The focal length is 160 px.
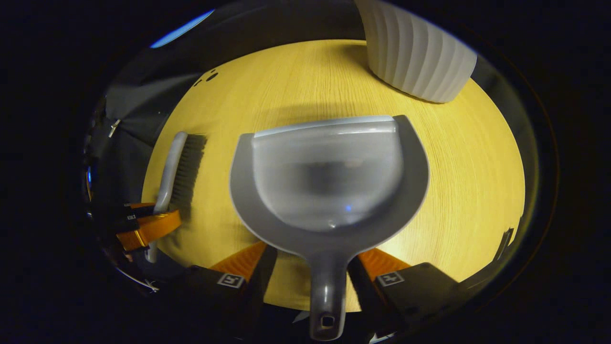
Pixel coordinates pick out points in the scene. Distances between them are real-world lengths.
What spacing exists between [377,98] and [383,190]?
16.1 cm

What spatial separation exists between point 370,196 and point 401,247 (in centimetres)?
8.0

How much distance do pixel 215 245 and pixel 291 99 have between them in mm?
277

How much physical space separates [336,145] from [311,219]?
0.307 ft

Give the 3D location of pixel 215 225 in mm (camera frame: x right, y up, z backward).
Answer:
(-129, -79, -178)

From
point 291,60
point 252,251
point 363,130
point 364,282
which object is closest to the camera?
point 364,282

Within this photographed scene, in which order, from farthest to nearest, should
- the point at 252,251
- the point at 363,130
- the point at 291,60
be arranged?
the point at 291,60 > the point at 363,130 > the point at 252,251

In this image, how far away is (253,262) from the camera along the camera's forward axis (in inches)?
3.69

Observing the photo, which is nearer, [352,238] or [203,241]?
[352,238]

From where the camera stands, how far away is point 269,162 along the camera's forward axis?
6.84 inches

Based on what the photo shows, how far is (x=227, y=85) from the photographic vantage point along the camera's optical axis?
0.904ft

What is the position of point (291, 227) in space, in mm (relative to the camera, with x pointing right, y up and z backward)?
(-15, -60, -148)

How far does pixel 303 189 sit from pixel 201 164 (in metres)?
0.187

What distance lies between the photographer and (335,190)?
155 millimetres

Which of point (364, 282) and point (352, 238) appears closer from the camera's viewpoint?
point (364, 282)

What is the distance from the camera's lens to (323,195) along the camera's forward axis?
0.156 metres

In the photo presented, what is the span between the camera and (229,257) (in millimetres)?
95

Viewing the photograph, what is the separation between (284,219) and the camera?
0.156 meters

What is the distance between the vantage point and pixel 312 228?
0.147 m

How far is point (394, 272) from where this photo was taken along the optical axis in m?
0.065

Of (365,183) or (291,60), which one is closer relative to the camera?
(365,183)

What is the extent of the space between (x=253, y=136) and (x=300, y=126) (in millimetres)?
62

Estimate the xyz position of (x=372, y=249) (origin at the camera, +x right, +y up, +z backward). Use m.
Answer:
(0.057, -0.072, -0.109)
